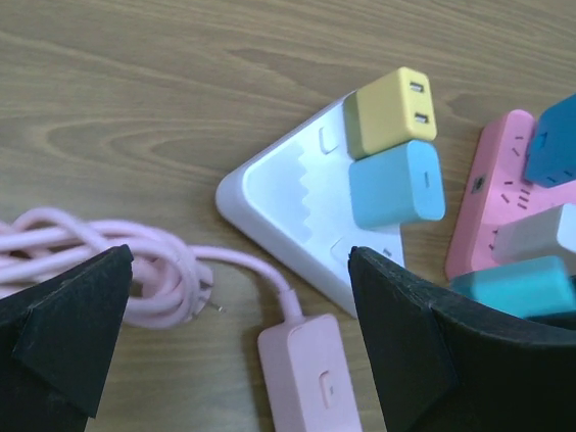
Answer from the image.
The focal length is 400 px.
Which way would you flick the plug at column 316, row 417, left or right from the camera's view, to shrink its gap to the pink socket block at column 496, row 199?
Right
If the robot grabbed the plug at column 316, row 417 when it meant to grab the pink socket block at column 496, row 199, did it err to the right or left?
Left
